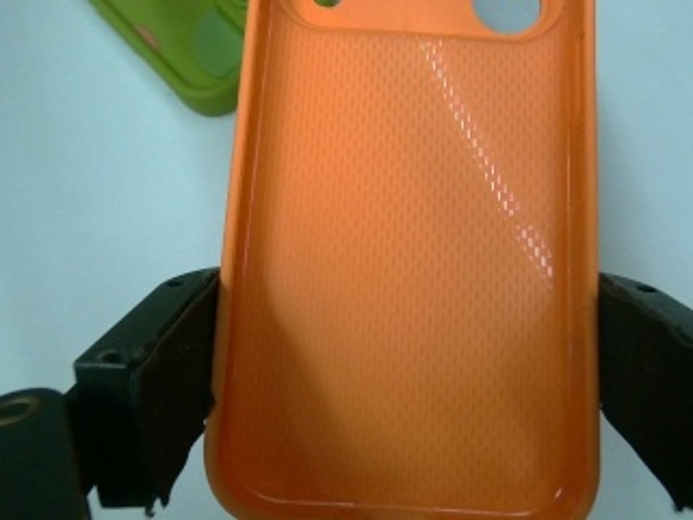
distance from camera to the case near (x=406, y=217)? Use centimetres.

Somewhere near 9.3 cm.

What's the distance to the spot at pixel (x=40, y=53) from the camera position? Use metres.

Estimated at 0.193 m.

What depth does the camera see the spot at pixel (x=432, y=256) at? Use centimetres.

It's roughly 9.2 cm from the lens.

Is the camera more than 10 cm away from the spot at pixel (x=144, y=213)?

Yep.

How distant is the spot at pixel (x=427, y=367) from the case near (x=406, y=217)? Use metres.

Looks like 0.029 m.

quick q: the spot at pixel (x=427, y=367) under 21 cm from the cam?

Yep.

